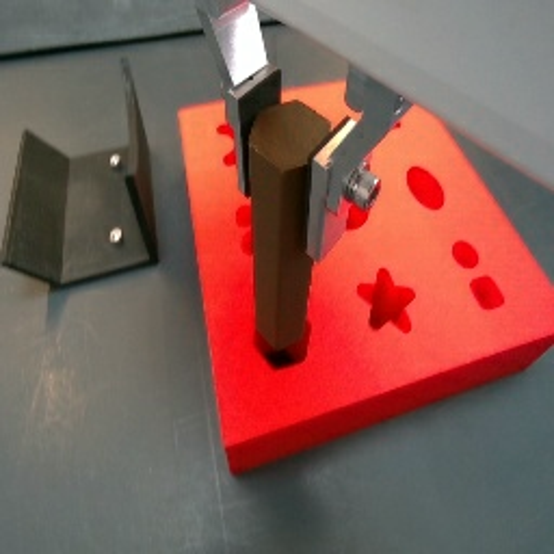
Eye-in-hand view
Estimate the distance that separates the block seen at x=282, y=234 and pixel x=343, y=254. Reply in plain English.
That's roughly 10.4 centimeters.

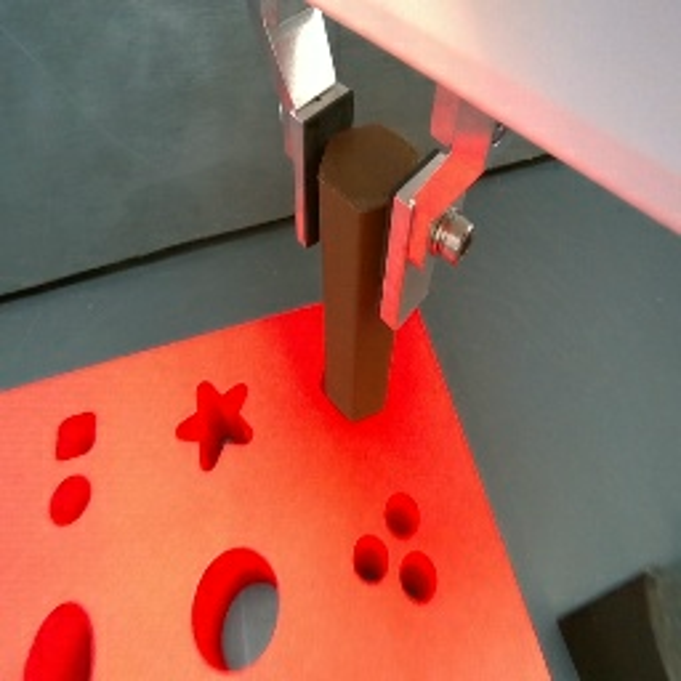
Estimate the distance that separates the star seen at x=214, y=418 and the red block seen at x=160, y=509. Reply in plain English.
That's roughly 4.8 centimeters.

